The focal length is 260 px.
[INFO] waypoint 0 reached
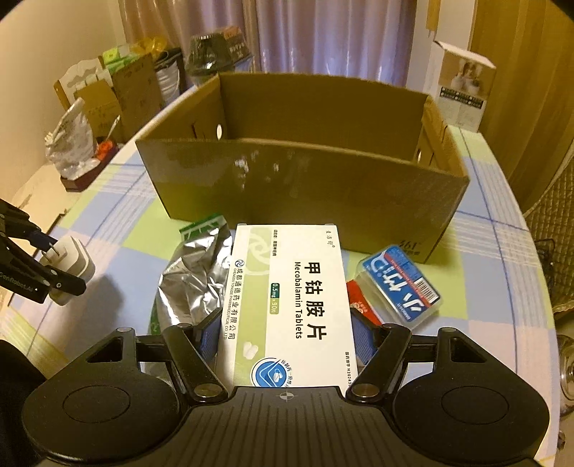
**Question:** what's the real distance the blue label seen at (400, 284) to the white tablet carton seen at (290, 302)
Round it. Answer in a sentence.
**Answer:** The distance of the blue label seen at (400, 284) from the white tablet carton seen at (290, 302) is about 15 cm.

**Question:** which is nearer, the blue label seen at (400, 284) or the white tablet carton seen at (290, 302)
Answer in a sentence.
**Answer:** Of the blue label seen at (400, 284) and the white tablet carton seen at (290, 302), the one in front from the camera's view is the white tablet carton.

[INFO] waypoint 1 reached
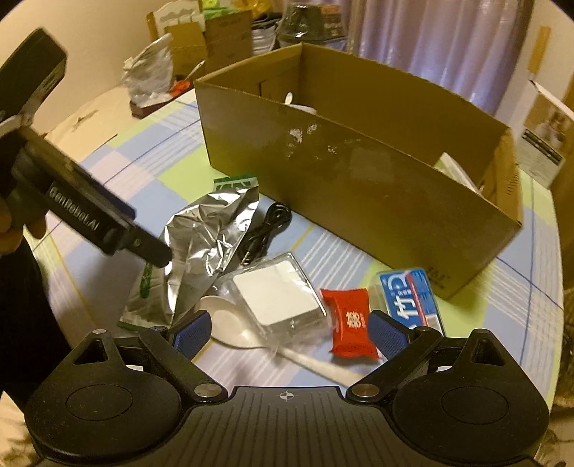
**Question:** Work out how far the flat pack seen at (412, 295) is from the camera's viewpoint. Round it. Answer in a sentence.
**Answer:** Seen from the camera, the flat pack seen at (412, 295) lies at a depth of 21 cm.

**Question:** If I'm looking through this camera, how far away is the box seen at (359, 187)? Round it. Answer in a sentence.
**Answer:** The range from the camera to the box seen at (359, 187) is 21 cm.

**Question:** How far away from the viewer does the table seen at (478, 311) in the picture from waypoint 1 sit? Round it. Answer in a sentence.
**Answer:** The z-distance from the camera to the table seen at (478, 311) in the picture from waypoint 1 is 22 cm.

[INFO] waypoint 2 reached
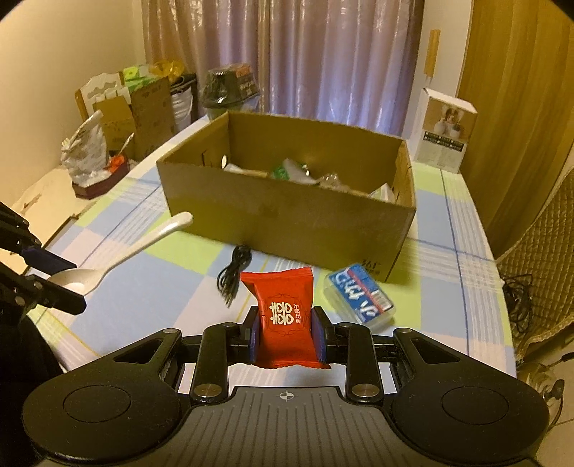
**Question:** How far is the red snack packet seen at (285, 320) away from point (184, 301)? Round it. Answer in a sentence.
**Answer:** As the crow flies, the red snack packet seen at (285, 320) to point (184, 301) is 23 cm.

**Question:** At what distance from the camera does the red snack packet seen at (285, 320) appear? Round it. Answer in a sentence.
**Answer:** The z-distance from the camera to the red snack packet seen at (285, 320) is 12 cm.

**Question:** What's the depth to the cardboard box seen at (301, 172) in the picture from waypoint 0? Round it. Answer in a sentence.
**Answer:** The camera is separated from the cardboard box seen at (301, 172) in the picture from waypoint 0 by 22 cm.

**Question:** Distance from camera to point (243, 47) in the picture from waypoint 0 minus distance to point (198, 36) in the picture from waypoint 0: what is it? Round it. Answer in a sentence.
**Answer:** The range offset of point (243, 47) in the picture from waypoint 0 beyond point (198, 36) in the picture from waypoint 0 is 9 cm.

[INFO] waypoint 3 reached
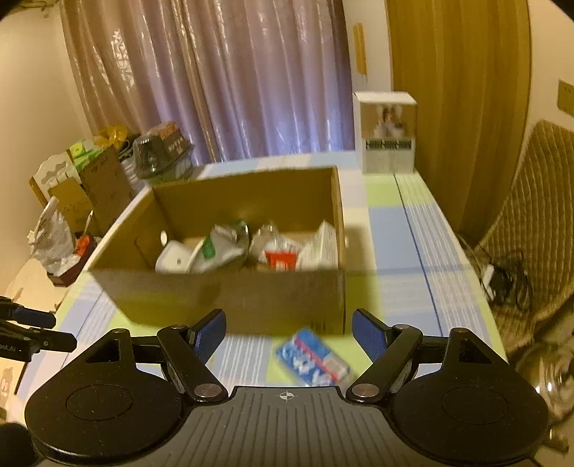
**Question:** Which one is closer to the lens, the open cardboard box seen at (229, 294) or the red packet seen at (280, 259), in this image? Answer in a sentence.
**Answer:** Comparing how far the open cardboard box seen at (229, 294) and the red packet seen at (280, 259) are from the camera, the nearer is the open cardboard box.

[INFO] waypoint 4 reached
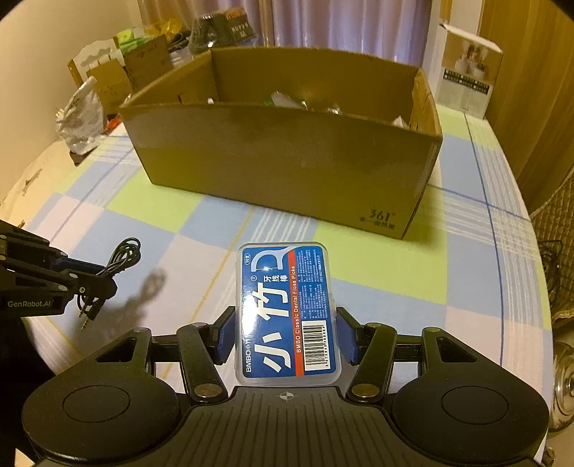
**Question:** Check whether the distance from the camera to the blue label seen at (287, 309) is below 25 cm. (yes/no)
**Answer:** Yes.

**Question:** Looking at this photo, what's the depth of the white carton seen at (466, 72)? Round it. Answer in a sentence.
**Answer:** The camera is separated from the white carton seen at (466, 72) by 36 cm.

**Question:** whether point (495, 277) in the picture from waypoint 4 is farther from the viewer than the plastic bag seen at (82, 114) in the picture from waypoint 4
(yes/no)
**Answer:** No.

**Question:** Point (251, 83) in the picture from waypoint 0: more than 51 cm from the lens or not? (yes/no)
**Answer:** No.

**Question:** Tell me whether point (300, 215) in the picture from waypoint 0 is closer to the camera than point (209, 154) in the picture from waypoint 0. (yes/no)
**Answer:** No.

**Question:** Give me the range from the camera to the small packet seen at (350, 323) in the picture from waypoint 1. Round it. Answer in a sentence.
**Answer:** The small packet seen at (350, 323) in the picture from waypoint 1 appears at a camera distance of 20 cm.

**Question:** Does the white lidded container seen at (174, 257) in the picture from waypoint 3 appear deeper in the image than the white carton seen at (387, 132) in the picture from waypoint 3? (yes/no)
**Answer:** No.

